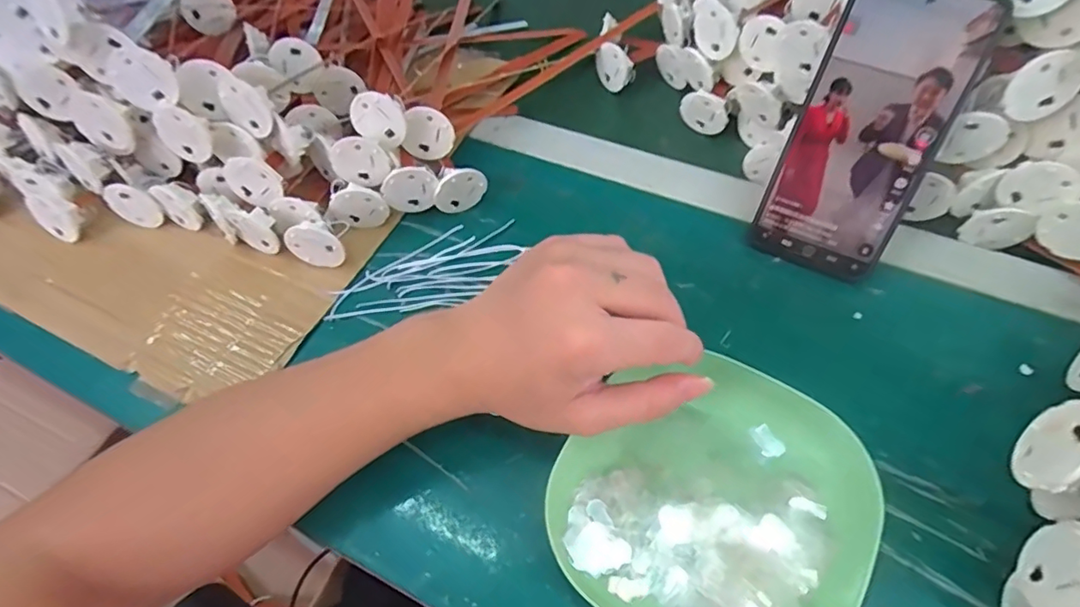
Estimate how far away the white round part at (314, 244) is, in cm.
36.6
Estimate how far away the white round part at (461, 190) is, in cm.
39.8
